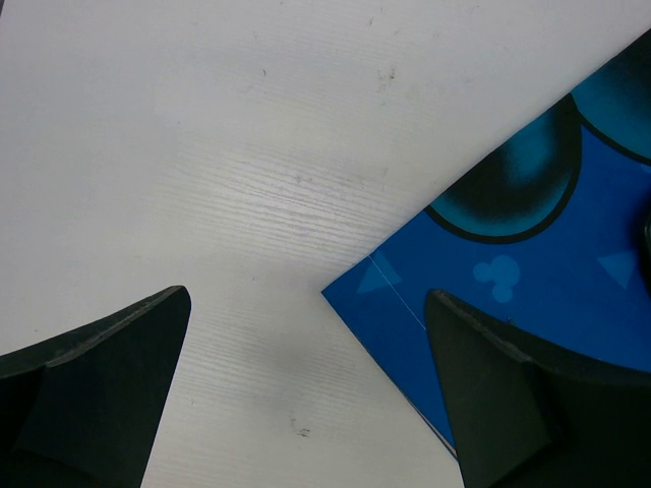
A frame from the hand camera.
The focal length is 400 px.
The z-distance from the camera to point [326, 455] is 293 mm.
Comparing how far point [53, 299] and point [436, 353] are from the camera, the farther is point [53, 299].
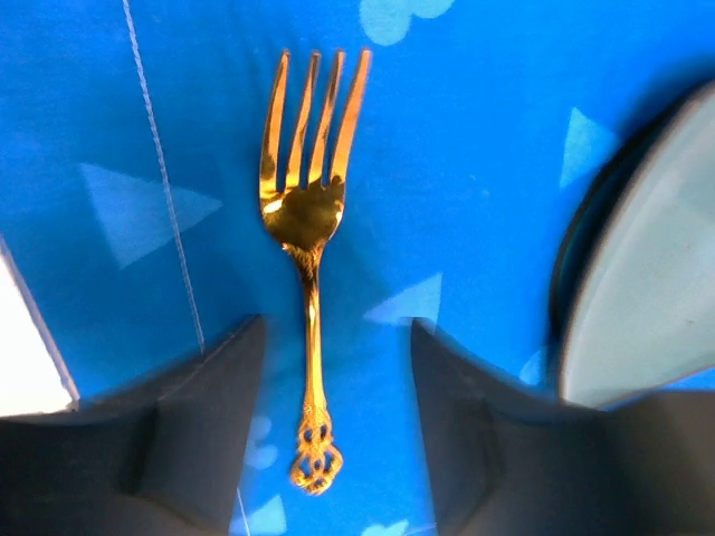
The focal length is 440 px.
The z-distance from the camera to point [473, 440] is 72 mm.
Comparing how far point [604, 32] and point [67, 97] are from the camera, the farther is point [604, 32].
